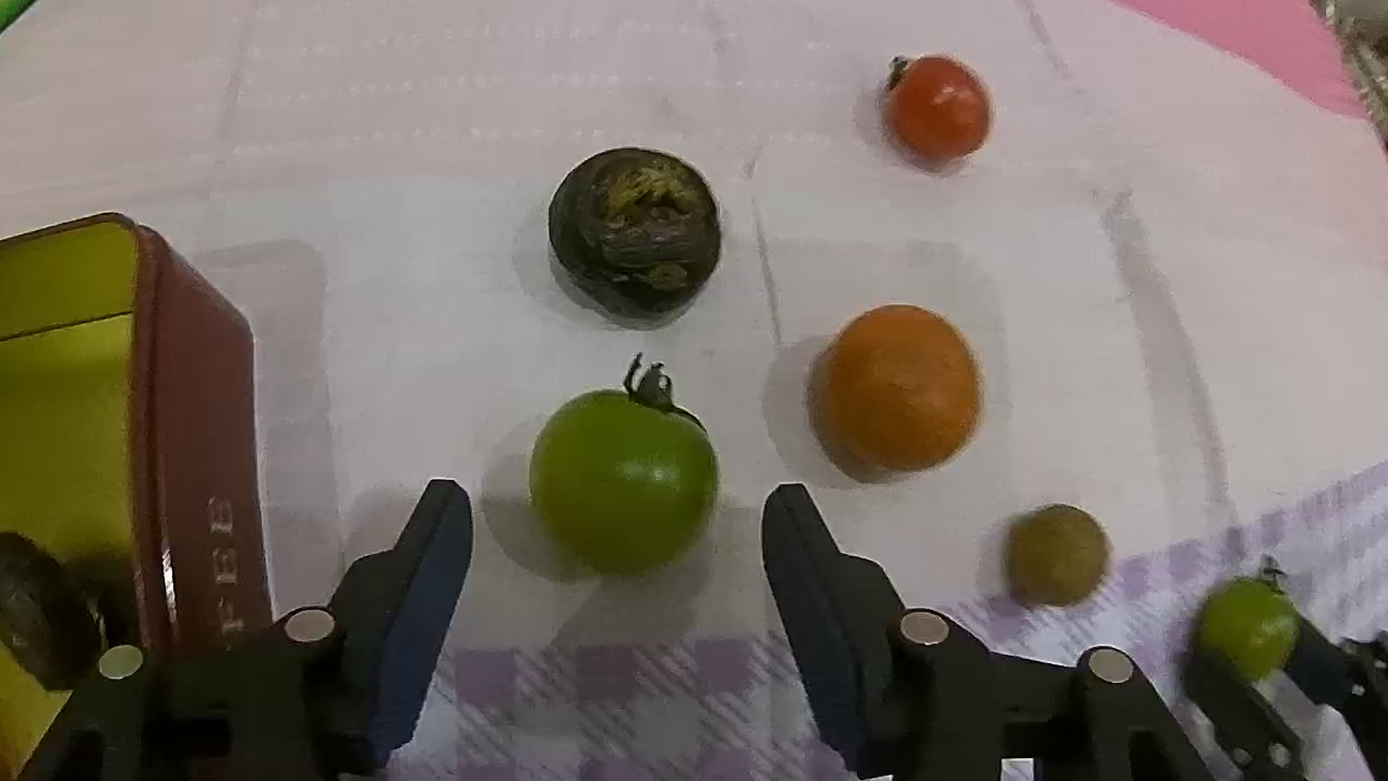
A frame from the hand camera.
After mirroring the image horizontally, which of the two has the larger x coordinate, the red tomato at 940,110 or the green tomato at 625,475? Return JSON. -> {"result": "the green tomato"}
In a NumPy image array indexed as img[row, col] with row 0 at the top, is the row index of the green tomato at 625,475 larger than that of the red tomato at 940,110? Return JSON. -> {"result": "yes"}
